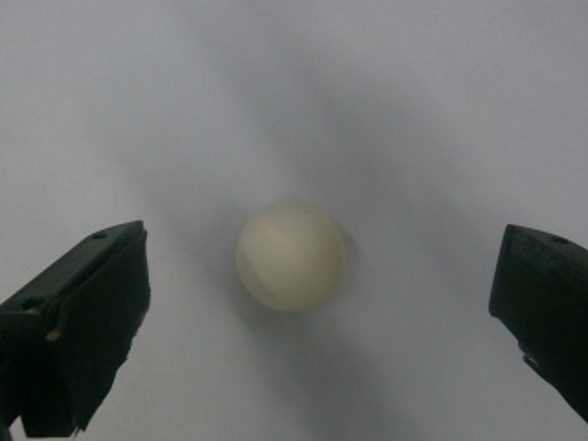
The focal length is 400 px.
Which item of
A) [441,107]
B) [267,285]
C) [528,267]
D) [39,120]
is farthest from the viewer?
[441,107]

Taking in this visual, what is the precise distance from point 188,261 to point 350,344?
75 mm

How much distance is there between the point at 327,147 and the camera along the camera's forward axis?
177 millimetres

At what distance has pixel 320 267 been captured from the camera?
0.438ft

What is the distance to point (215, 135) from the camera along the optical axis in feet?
0.56

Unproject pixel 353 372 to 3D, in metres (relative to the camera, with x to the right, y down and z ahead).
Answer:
(0.025, 0.063, 0.165)

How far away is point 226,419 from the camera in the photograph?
15.5 centimetres

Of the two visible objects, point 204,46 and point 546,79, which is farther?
point 546,79

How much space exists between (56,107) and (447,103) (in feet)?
0.57

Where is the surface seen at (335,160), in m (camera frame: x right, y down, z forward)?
(0.018, -0.026, 0.177)

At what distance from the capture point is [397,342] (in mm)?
170

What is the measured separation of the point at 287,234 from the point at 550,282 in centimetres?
7.6

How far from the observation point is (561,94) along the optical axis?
200 mm

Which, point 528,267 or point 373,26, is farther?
point 373,26

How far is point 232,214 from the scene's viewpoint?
0.547 feet

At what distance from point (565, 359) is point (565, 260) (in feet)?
0.06

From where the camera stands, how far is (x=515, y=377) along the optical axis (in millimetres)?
176
